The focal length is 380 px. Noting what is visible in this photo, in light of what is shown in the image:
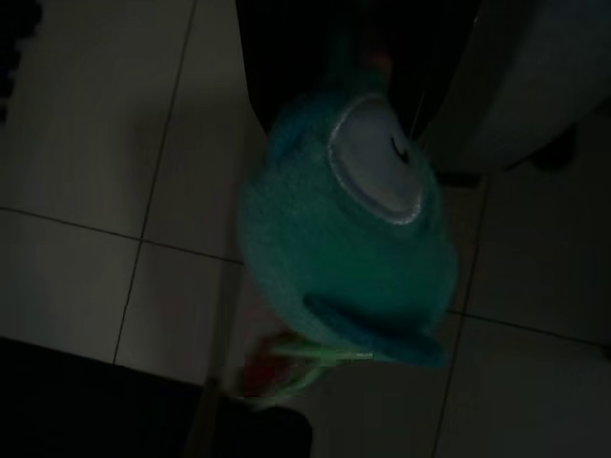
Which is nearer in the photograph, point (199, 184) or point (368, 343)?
point (368, 343)

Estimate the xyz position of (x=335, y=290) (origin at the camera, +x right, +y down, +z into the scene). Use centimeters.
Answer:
(0.5, 0.9, 6.5)

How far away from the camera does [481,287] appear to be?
669 mm

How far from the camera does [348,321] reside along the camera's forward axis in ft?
0.23

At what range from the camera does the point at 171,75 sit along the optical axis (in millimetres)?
707

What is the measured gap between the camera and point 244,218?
0.08 meters

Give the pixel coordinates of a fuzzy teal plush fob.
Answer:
(354, 219)

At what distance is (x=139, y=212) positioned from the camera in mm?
711

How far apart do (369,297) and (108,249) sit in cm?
75.0

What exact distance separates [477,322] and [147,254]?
0.62 meters

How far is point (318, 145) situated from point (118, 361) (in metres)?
0.79

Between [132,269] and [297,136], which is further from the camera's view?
[132,269]

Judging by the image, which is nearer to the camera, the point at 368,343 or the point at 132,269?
the point at 368,343

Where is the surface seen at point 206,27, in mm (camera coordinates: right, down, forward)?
(-186, -391, 701)

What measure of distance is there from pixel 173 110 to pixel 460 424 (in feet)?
2.59

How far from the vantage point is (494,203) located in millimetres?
660

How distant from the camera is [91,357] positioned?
72.5cm

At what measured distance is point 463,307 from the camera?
0.67m
